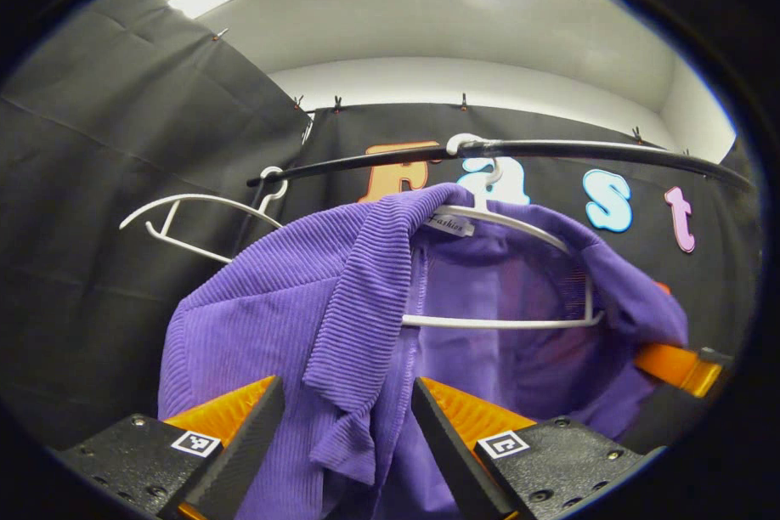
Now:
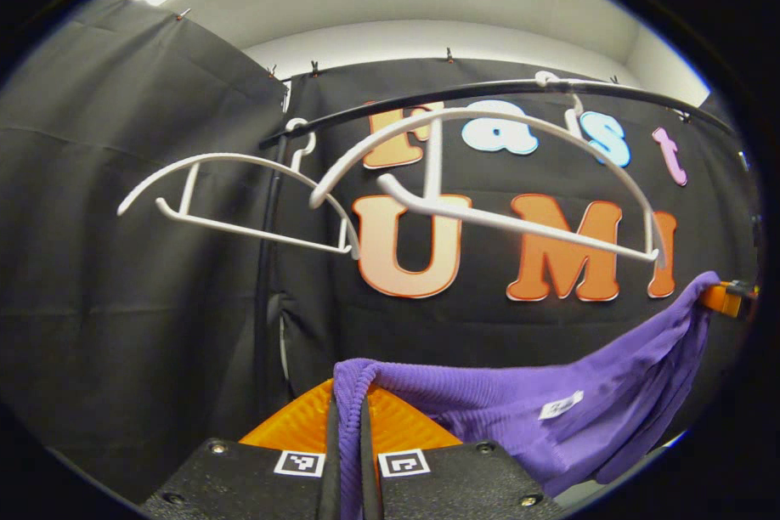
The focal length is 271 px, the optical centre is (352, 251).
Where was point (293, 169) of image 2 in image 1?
[260, 212]
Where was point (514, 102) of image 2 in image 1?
[515, 158]
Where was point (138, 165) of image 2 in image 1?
[158, 176]
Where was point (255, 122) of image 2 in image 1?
[272, 151]
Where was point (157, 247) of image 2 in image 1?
[161, 248]
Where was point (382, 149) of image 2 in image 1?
[376, 192]
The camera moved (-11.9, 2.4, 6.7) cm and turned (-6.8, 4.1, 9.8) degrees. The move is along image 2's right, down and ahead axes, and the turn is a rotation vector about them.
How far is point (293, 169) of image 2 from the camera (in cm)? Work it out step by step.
Match in image 1: (260, 212)
Lens distortion: too large to triangulate
Depth ≈ 33.1 cm
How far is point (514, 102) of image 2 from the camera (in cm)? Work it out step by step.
Match in image 1: (515, 158)
Lens distortion: too large to triangulate
Depth ≈ 64.5 cm
